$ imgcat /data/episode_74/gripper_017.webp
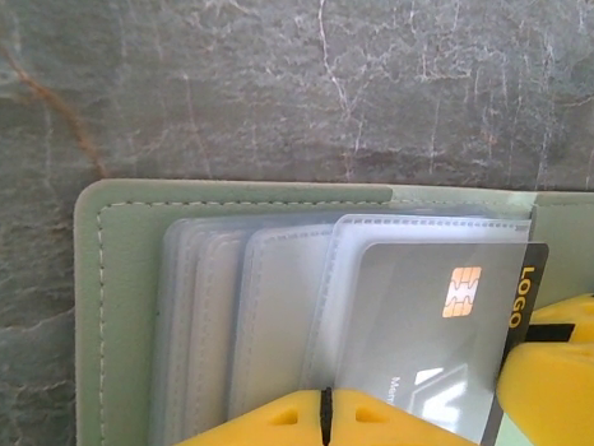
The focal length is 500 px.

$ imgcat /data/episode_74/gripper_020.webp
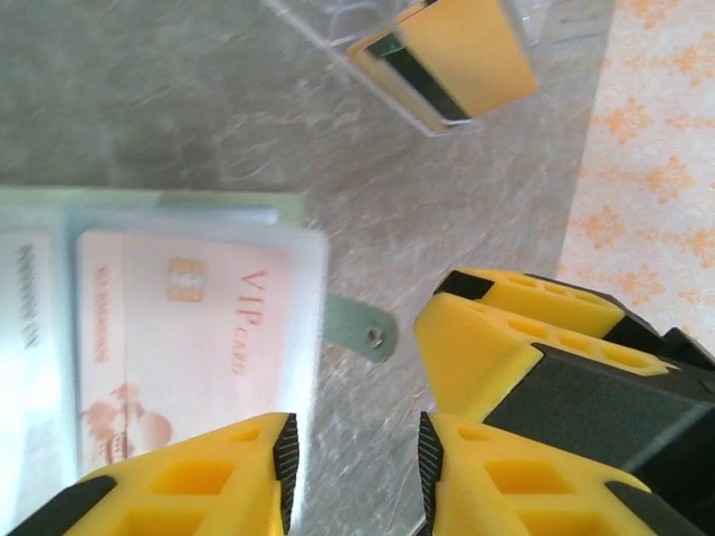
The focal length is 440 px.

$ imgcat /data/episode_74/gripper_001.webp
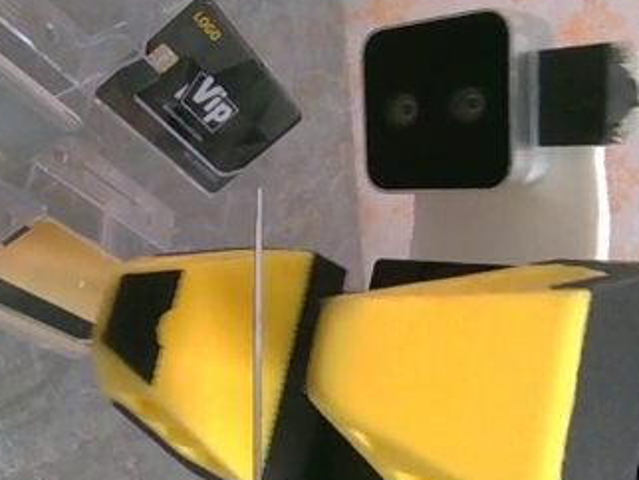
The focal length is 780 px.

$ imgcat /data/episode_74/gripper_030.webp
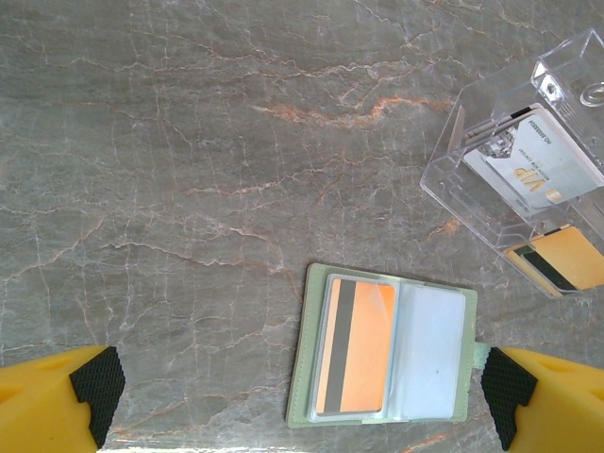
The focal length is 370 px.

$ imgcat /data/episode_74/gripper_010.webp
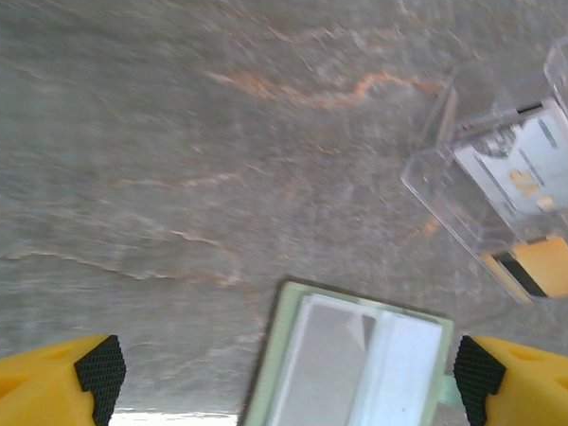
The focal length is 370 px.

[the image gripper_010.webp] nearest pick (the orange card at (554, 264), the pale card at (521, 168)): the pale card
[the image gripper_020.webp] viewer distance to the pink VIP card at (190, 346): 134mm
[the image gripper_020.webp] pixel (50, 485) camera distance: 116mm
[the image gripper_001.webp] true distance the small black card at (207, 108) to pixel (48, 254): 89mm
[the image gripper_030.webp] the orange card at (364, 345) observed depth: 254mm
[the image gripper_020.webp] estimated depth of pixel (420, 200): 257mm
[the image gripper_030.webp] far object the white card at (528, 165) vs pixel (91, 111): the white card at (528, 165)
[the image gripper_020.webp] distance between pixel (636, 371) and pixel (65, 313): 142mm
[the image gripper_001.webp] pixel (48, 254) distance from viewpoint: 298mm
